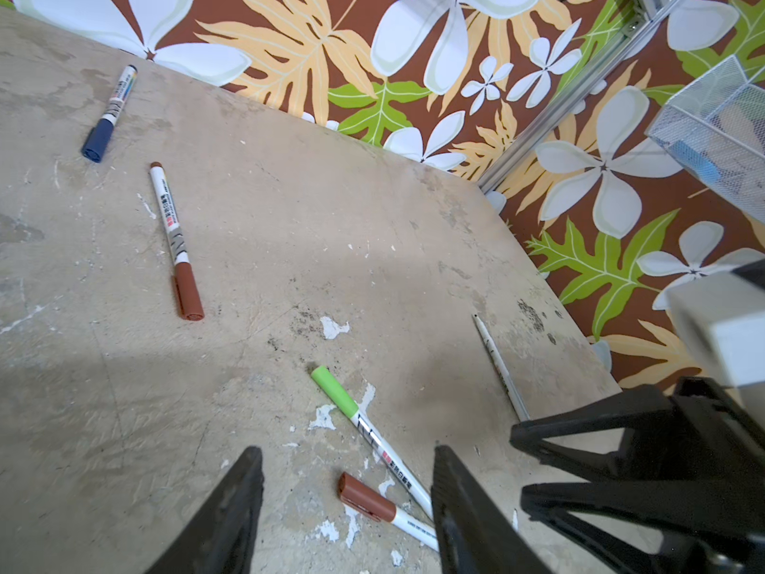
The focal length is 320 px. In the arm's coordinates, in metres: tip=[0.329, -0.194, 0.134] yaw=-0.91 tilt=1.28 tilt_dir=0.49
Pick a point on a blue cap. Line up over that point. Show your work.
Blue cap: at (97, 141)
Spot straight below the gripper: (228, 536)
Gap right in the image ≈ -0.161 m
Gap up in the image ≈ 0.218 m
Image right, in the arm's axes = (cos(yaw), sin(yaw)) = (cos(-0.91), sin(-0.91)) = (0.614, -0.790)
Image up, in the arm's axes = (-sin(yaw), cos(yaw)) = (0.790, 0.614)
Move = gap right * image right + gap up * image up = -0.161 * (0.614, -0.790) + 0.218 * (0.790, 0.614) = (0.073, 0.261) m
Goal = tip + move = (0.329, -0.194) + (0.073, 0.261) = (0.402, 0.067) m
Length of the move = sqrt(0.073^2 + 0.261^2) = 0.271 m
Already lined up (within 0.02 m)? 0.271 >= 0.02, so no
